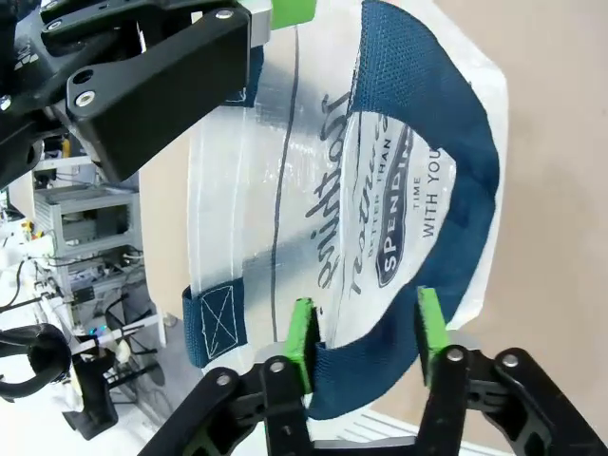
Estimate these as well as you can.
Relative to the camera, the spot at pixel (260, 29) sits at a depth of 92 mm.
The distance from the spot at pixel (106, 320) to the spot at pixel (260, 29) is 2070 mm.
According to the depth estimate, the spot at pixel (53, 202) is 1188 mm from the camera.
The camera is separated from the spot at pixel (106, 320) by 1727 mm.
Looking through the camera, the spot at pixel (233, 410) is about 91 mm away.
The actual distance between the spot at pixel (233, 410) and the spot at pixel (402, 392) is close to 363 mm.
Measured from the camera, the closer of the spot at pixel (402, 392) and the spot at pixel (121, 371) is the spot at pixel (402, 392).
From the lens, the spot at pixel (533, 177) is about 283 mm away.
